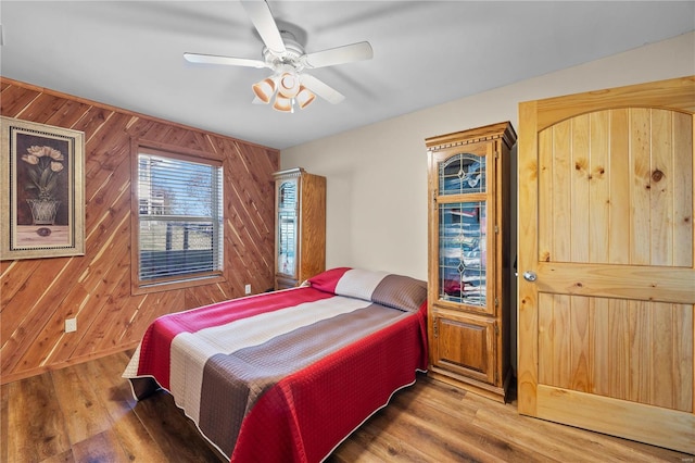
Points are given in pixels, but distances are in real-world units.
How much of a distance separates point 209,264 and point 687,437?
165 inches

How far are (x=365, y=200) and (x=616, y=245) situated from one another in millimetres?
2197

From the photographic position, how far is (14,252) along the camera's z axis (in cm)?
225

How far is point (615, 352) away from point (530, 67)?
2.00 metres

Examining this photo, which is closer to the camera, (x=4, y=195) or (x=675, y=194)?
(x=675, y=194)

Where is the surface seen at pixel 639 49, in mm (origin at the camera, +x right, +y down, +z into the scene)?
(1963, -1225, 1862)

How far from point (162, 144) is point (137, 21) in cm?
169

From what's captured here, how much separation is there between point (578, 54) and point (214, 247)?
398 cm

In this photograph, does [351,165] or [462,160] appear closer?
[462,160]

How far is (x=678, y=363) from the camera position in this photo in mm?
1490

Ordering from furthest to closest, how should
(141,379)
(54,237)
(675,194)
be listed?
(54,237)
(141,379)
(675,194)

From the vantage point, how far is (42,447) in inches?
61.1

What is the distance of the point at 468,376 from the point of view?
2088 mm

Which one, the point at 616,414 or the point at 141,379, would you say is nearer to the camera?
the point at 616,414

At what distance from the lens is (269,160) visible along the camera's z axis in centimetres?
412

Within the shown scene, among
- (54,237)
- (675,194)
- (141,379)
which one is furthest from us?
(54,237)

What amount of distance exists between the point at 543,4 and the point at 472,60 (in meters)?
0.51

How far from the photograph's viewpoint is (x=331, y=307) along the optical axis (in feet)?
7.95

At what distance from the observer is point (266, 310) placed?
2.25 metres

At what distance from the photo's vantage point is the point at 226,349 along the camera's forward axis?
5.07 feet

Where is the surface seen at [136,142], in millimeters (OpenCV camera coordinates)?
(-2195, -920, 2875)

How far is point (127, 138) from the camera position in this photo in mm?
2834

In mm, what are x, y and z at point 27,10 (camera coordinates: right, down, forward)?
(-1759, -1216, 1521)
